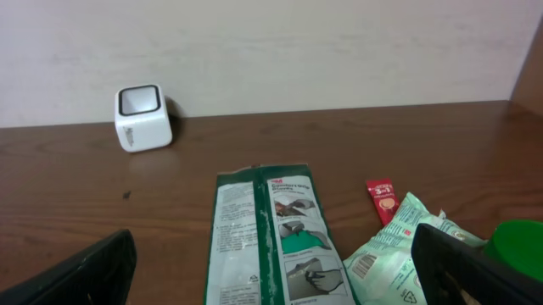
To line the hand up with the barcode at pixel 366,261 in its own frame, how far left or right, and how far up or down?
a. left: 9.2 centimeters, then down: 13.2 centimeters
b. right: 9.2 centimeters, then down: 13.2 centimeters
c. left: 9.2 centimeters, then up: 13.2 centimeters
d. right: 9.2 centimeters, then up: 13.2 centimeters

b

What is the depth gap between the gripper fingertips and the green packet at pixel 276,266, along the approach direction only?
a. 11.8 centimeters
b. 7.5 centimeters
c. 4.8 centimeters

a

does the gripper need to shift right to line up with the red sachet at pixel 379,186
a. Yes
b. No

a

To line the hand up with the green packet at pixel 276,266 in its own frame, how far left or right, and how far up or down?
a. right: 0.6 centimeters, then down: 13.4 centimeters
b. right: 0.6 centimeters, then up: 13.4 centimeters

a

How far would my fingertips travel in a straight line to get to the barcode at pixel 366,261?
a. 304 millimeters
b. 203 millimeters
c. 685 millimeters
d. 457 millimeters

b

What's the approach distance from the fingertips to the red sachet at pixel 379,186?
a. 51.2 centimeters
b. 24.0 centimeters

b

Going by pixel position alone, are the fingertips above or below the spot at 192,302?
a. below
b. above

b

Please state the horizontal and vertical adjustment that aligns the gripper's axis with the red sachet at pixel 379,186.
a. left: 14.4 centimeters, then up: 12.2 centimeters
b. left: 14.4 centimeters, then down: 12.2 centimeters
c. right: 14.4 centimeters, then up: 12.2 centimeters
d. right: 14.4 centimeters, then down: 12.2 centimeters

d

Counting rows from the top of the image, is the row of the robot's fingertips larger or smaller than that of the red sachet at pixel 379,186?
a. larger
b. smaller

a

